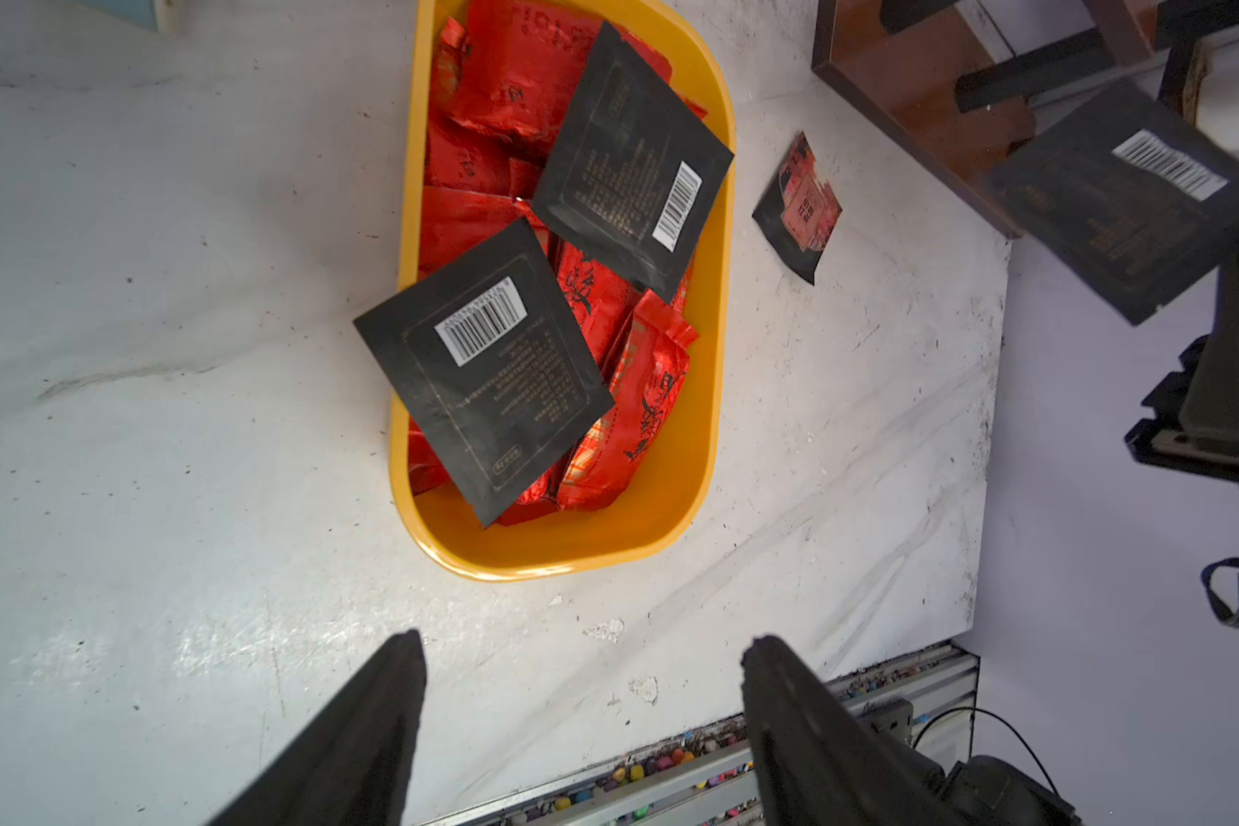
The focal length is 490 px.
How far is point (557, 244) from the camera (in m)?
0.215
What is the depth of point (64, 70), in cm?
16.7
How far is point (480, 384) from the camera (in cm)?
18.2
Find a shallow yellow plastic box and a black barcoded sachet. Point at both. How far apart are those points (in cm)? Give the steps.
Shallow yellow plastic box: at (561, 543), depth ≈ 22.8 cm
Black barcoded sachet: at (475, 342), depth ≈ 18.0 cm
Offset in the image plane ≈ 8.9 cm
Depth offset = 22.8 − 18.0 = 4.8 cm
Distance = √(offset in the image plane² + depth offset²) = √(8.9² + 4.8²) = 10.1 cm
